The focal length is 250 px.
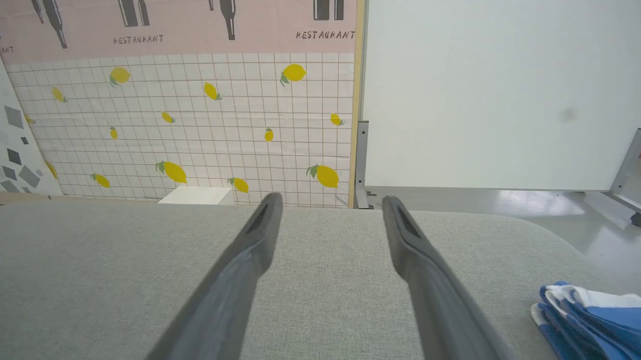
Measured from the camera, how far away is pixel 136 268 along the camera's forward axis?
0.303 meters

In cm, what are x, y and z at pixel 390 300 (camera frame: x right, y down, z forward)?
(7.2, 12.4, 26.1)

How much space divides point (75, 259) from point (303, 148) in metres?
0.670

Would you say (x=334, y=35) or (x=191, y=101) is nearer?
(x=334, y=35)

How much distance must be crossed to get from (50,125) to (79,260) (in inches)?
39.87

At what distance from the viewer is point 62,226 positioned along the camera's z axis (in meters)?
0.392

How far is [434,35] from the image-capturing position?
86.5cm

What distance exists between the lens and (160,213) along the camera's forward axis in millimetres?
430

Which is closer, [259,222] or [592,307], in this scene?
[259,222]

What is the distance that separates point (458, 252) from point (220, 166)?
849 mm

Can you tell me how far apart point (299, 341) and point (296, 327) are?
0.046 feet

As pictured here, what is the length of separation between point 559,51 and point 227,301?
126.9cm

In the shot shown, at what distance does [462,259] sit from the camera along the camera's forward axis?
0.319 meters

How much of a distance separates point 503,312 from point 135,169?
118.9 centimetres

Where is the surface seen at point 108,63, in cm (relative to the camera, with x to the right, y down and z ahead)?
(-70.8, -38.9, 82.3)

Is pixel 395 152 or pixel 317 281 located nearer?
pixel 317 281

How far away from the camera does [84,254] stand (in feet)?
1.070

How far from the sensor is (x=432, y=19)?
844 millimetres

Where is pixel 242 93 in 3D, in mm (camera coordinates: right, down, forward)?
(-257, -285, 835)

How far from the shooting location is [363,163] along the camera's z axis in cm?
108.3

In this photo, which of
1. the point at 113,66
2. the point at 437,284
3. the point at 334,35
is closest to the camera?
the point at 437,284

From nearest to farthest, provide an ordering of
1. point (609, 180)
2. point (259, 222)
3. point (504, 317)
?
point (259, 222)
point (504, 317)
point (609, 180)

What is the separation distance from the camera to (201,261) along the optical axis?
0.314 metres
